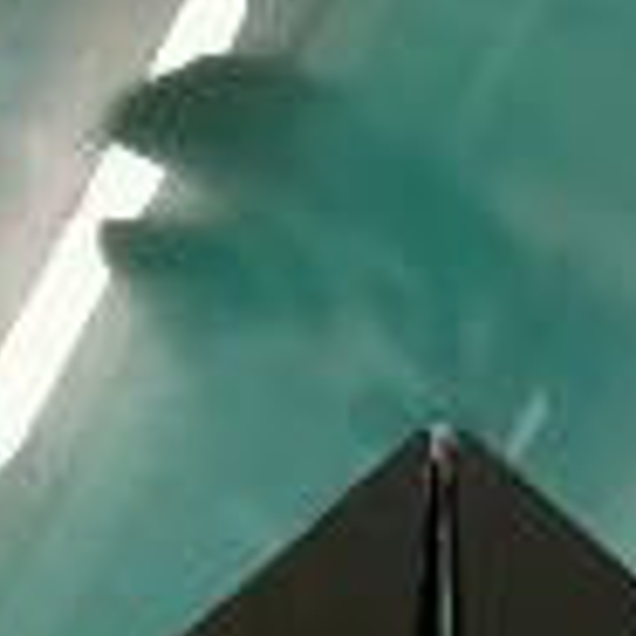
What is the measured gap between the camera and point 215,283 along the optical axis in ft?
2.183

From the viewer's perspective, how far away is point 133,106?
2.364 feet

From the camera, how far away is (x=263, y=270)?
650mm

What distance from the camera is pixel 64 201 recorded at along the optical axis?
2.415 ft

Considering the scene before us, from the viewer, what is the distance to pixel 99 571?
0.670 meters

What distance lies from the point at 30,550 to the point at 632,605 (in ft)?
1.970

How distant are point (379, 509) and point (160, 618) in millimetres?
515

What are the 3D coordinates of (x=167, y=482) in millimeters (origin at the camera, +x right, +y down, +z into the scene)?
(-62, 68, 657)

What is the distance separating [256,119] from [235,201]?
0.037 metres

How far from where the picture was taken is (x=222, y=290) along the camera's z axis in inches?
26.08

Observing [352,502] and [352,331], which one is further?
[352,331]

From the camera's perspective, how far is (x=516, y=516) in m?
0.141

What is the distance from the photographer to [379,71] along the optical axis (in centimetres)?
63.4

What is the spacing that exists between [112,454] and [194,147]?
5.47 inches

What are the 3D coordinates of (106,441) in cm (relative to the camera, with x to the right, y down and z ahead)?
(-9.2, 5.3, 68.4)

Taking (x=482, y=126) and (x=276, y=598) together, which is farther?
(x=482, y=126)

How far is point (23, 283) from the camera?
740mm

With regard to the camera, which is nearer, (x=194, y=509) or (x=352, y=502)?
(x=352, y=502)

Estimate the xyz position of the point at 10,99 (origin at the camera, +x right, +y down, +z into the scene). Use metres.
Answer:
(-0.153, -0.109, 0.778)

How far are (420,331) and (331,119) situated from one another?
0.350 ft

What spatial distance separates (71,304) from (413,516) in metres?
0.588
